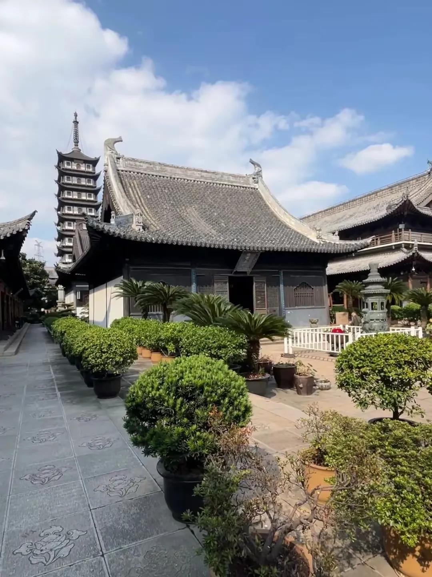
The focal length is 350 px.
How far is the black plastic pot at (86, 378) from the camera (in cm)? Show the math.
Opposite edges: (83, 369), (91, 387)
Physical size ≈ 39.9 cm
Apparent size = √((91 - 83)² + (387 - 369)²) = 20 px
Distance = focal length × physical size / apparent size = 350 × 39.9 / 20 = 698.2 cm
